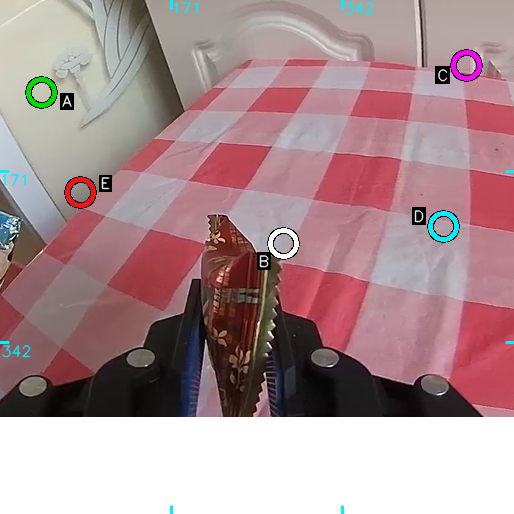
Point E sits 57.0 cm from the camera.
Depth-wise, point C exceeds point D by 14.1 cm.
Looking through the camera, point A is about 46.0 cm away.
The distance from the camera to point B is 23.1 cm.
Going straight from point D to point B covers 10.6 cm.
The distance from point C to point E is 61.6 cm.
